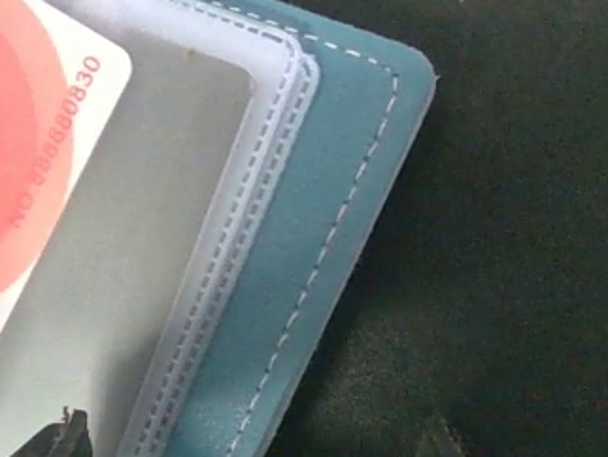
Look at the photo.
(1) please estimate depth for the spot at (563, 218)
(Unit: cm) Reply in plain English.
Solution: Looks like 9.6 cm.
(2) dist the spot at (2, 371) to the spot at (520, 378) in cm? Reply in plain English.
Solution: That's roughly 7.2 cm.
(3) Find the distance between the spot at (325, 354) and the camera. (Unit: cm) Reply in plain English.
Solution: It's 10.3 cm away.
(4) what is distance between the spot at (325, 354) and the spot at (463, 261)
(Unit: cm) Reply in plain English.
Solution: I get 2.2 cm.
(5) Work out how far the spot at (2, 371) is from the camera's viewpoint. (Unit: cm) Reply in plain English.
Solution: Roughly 10.5 cm.
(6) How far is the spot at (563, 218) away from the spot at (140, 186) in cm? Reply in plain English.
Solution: 5.4 cm
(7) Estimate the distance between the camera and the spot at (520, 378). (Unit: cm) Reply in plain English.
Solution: 9.7 cm from the camera.
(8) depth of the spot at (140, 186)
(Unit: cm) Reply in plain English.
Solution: About 9.8 cm.
